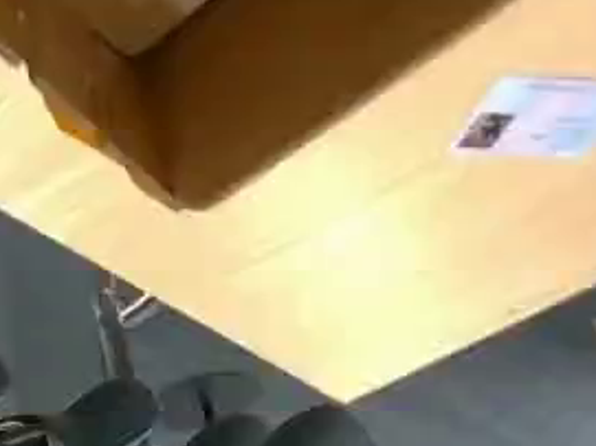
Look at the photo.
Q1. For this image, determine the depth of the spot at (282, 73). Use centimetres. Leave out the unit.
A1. 27.0

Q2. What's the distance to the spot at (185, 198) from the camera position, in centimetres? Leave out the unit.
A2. 26.9

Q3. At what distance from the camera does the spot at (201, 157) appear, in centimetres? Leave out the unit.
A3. 27.3

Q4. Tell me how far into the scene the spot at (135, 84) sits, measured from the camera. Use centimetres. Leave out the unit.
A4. 30.1

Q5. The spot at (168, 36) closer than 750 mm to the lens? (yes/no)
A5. Yes

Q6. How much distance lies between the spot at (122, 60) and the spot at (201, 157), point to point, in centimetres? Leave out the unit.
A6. 5.3

